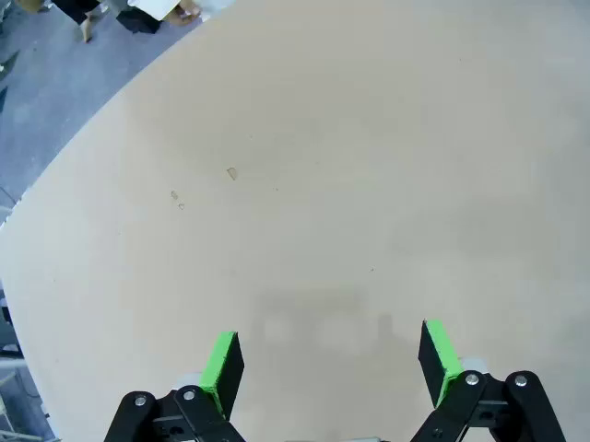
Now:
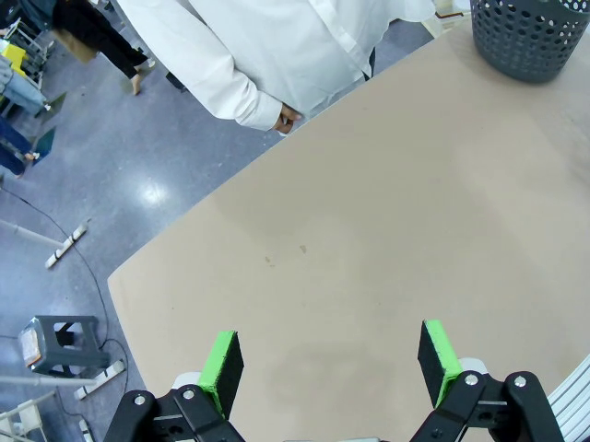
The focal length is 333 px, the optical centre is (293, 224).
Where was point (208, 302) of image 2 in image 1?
[96, 269]
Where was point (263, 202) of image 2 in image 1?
[176, 105]
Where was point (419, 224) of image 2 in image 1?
[440, 127]
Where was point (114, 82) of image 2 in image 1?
[66, 32]
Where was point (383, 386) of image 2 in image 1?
[381, 417]
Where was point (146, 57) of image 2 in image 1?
[98, 2]
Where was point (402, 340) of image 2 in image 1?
[417, 336]
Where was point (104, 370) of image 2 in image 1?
hidden
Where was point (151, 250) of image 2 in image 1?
[36, 196]
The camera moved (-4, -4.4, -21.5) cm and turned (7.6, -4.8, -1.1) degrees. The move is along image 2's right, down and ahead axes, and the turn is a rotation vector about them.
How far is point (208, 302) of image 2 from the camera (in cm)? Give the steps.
In image 1: (96, 269)
Lens distortion: too large to triangulate
Depth ~ 52.1 cm
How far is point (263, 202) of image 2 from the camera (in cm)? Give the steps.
In image 1: (176, 105)
Lens distortion: too large to triangulate
Depth ~ 54.5 cm
